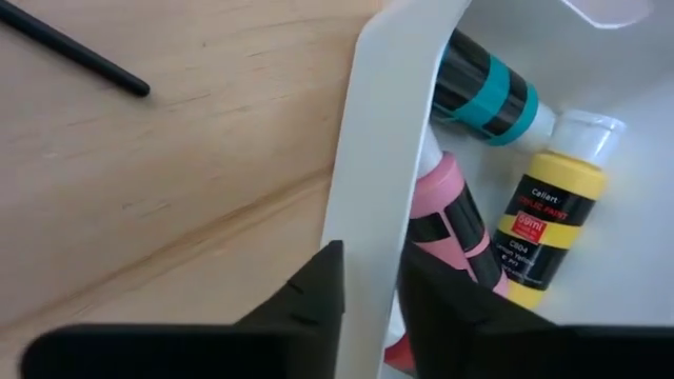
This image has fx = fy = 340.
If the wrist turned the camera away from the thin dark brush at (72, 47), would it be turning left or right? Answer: right
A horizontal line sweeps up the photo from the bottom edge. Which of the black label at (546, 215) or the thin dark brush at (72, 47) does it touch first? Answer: the black label
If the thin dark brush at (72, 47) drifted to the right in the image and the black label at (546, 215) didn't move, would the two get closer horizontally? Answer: yes
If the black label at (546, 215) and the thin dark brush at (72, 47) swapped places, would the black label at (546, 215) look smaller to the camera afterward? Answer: no
